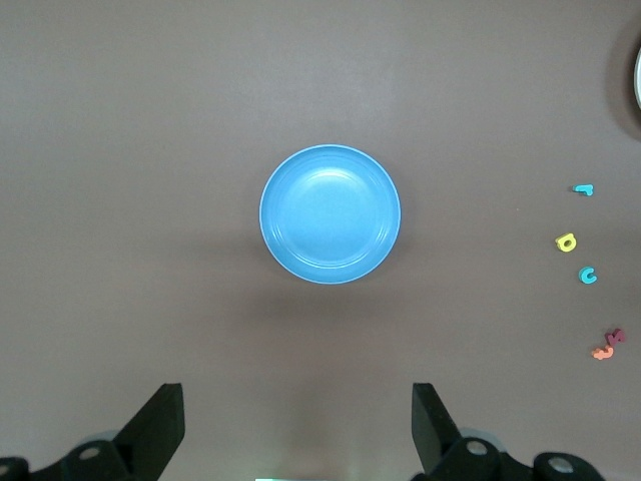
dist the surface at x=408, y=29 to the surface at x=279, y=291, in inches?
about 16.0 inches

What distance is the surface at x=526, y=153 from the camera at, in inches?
about 21.7 inches

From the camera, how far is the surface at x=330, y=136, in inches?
about 21.4 inches

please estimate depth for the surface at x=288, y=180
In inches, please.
about 21.5 inches

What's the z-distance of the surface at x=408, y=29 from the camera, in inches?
about 20.2 inches

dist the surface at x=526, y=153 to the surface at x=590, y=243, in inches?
about 6.8 inches

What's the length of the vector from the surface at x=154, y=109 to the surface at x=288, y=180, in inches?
about 8.2 inches

